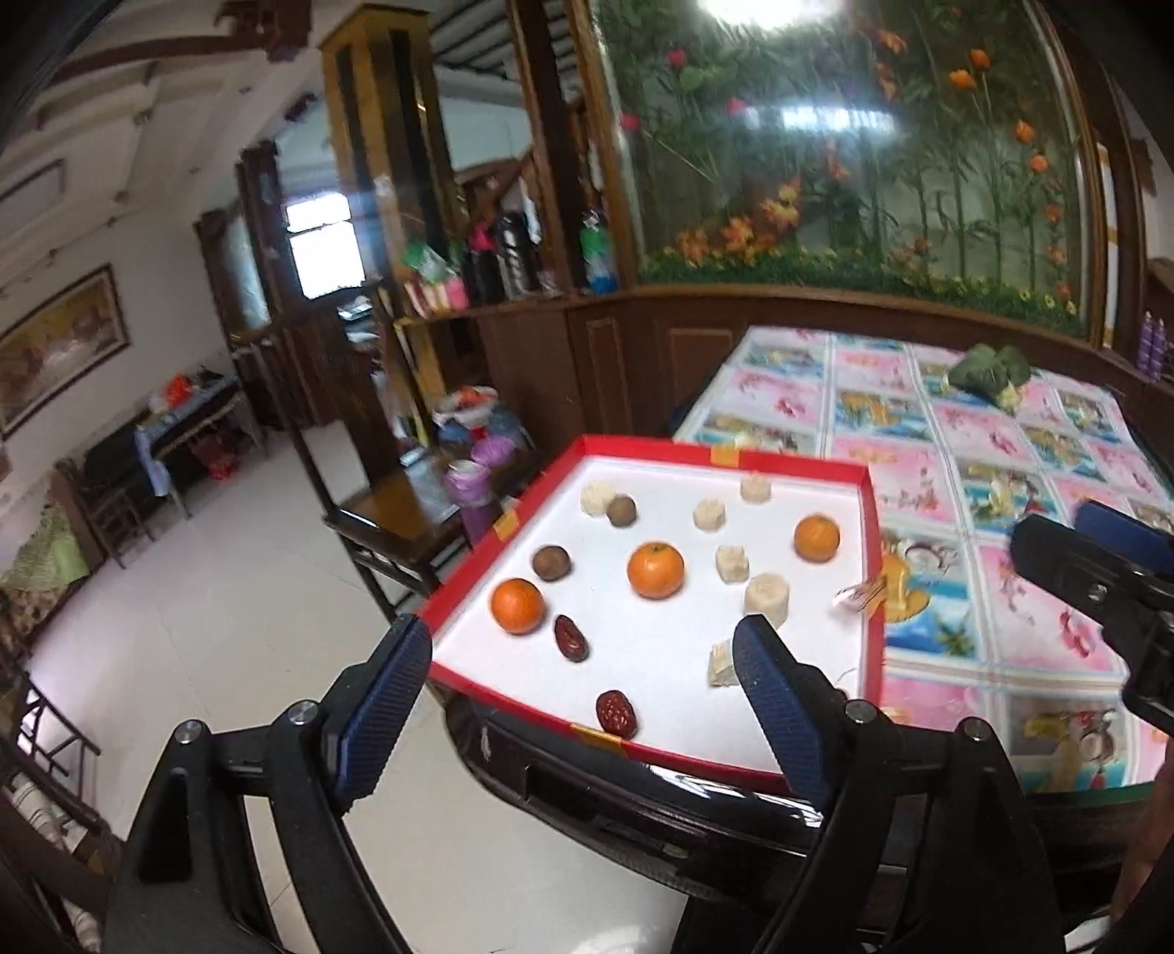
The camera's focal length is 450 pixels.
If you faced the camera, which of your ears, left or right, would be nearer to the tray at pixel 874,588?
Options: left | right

left

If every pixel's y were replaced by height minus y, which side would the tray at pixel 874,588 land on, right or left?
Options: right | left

right

